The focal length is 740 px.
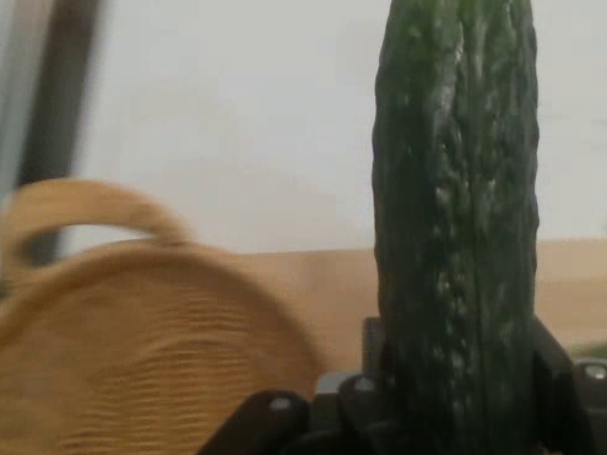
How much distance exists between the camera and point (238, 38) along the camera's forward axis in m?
0.506

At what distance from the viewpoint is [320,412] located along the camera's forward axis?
0.139m

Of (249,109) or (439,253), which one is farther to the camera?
(249,109)

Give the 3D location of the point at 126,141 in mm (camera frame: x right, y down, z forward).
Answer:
(-121, -59, 514)

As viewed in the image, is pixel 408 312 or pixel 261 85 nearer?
pixel 408 312

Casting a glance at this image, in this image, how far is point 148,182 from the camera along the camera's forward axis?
49.8cm

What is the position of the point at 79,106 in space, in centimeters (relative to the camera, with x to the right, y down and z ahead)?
(-16.0, -8.7, 53.6)

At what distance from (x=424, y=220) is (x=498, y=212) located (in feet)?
0.044

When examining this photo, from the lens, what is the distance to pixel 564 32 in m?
0.442

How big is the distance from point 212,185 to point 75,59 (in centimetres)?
15.8

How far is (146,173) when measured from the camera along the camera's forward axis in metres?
0.500

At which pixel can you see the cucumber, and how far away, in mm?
(458, 209), 136 mm

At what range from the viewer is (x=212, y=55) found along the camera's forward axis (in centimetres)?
50.9

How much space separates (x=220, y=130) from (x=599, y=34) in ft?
0.785

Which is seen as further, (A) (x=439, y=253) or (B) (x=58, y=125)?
(B) (x=58, y=125)

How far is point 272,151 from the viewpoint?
47.4 cm

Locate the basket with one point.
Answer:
(108,367)

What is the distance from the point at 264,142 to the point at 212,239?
71mm

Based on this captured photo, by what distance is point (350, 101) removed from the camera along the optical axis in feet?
1.529
